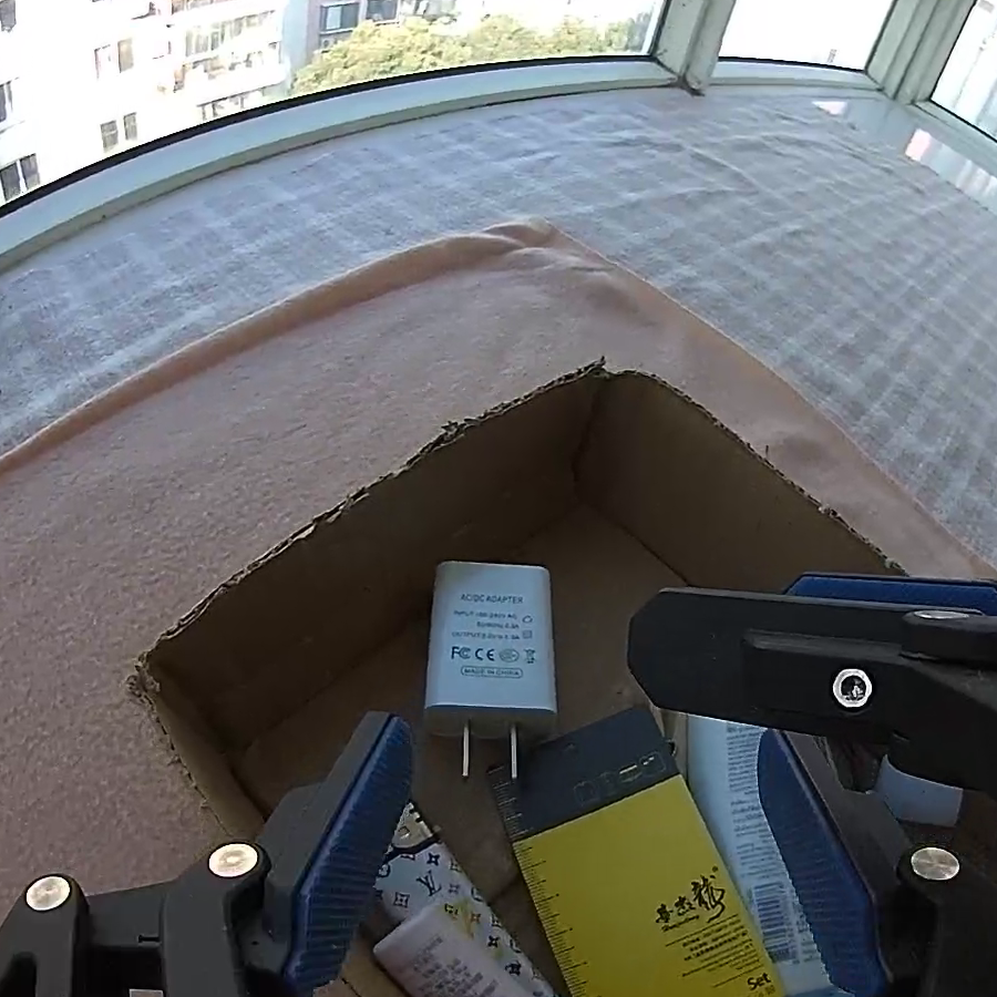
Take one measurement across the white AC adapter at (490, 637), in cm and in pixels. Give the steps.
Physical span ≈ 5.1 cm
Opposite edges: (490, 563), (490, 738)
Apparent span = 738 - 563 = 175 px
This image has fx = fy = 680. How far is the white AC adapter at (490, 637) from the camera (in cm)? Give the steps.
Depth = focal length × physical span / apparent span = 680 × 5.1 / 175 = 19.8 cm
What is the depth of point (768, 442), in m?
0.30
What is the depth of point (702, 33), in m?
0.59
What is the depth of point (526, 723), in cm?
17.7
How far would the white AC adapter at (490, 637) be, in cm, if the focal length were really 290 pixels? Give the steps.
Depth = focal length × physical span / apparent span = 290 × 5.1 / 175 = 8.5 cm
